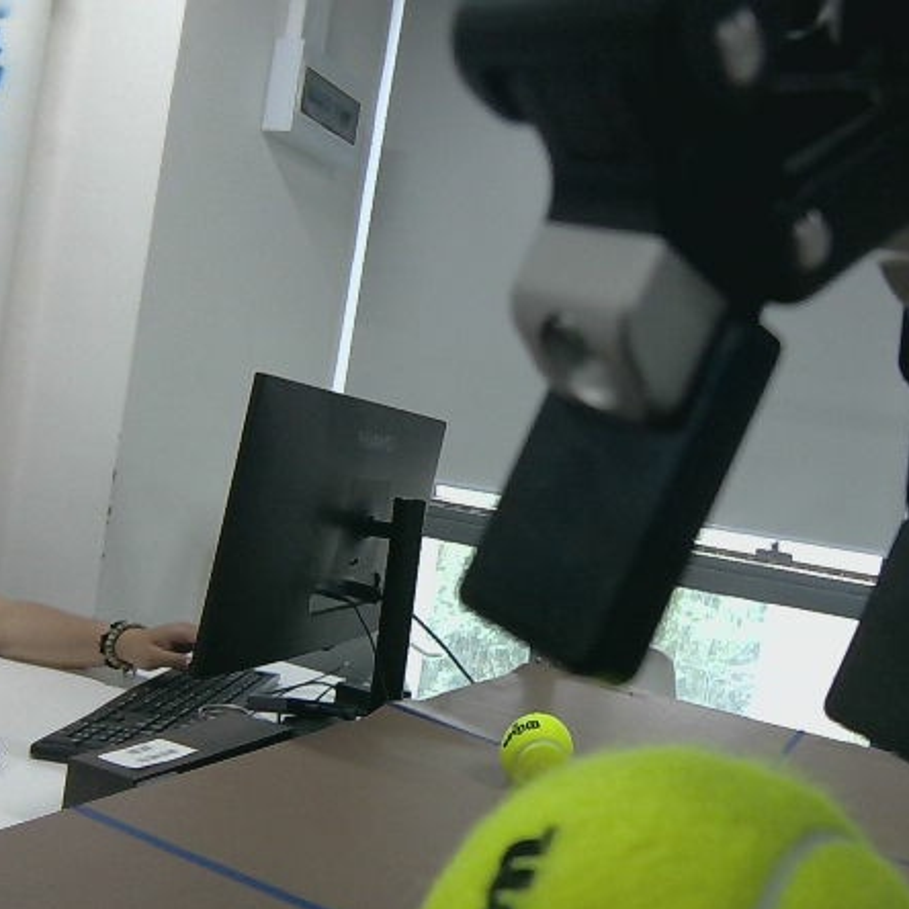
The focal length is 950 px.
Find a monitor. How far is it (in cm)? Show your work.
Position in the image: (318, 553)
Edges: (299, 659), (347, 395)
Size in pixels = sqrt((347 - 299)^2 + (659 - 395)^2) = 268 px
Physical size ≈ 31.7 cm
Distance from the camera = focal length * physical size / size in pixels = 950 * 31.7 / 268 = 112.4 cm
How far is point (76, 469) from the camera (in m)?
2.065
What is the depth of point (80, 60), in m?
2.089
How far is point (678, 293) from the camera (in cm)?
7.8
